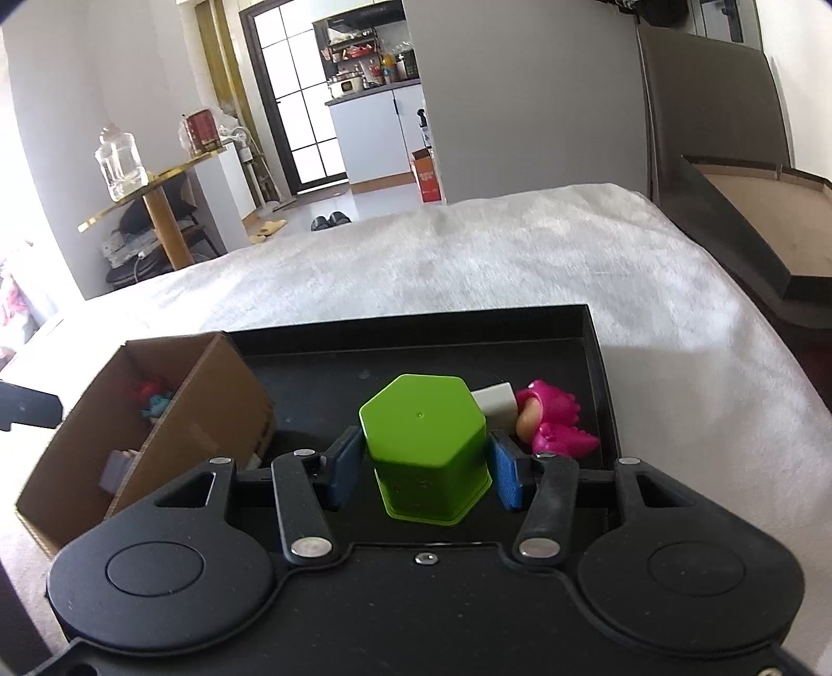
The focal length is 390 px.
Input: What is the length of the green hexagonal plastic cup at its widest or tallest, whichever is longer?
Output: ~5.8 centimeters
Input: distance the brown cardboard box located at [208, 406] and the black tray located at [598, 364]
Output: ~25.2 centimeters
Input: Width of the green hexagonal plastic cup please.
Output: ~3.9 centimeters
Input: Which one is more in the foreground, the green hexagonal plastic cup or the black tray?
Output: the green hexagonal plastic cup
